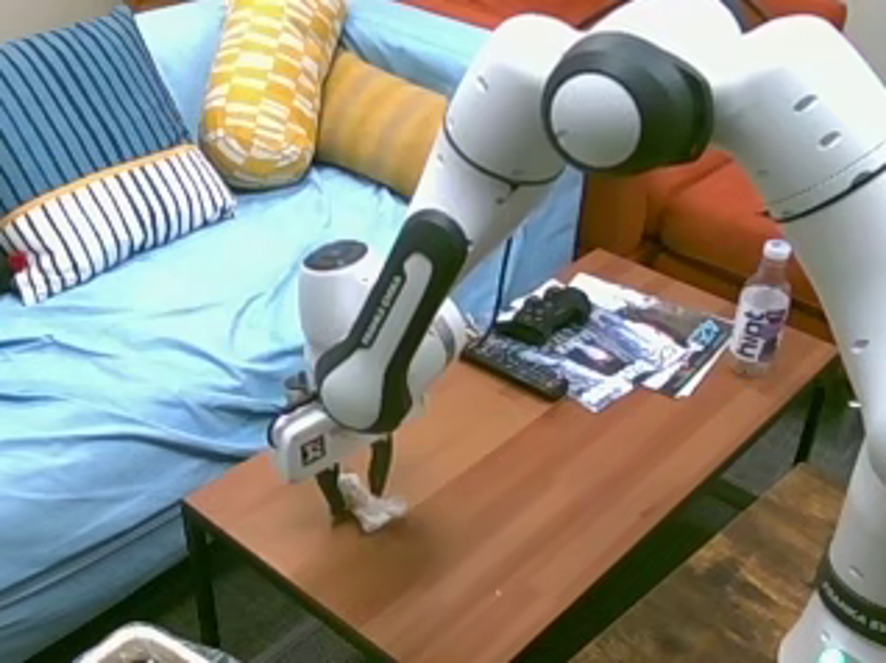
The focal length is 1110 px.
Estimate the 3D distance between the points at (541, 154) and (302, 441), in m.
0.442
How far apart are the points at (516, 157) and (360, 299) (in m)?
0.269
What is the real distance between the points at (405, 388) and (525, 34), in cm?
33.4
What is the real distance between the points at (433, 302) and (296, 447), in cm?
29.9
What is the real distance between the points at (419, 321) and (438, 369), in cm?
11.6
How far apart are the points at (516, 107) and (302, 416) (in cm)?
45.3
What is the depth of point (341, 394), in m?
1.041
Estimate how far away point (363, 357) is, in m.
1.019
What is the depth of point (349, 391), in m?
1.035
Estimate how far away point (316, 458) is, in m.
1.215
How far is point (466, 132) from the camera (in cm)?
91.4
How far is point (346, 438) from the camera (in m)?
1.232
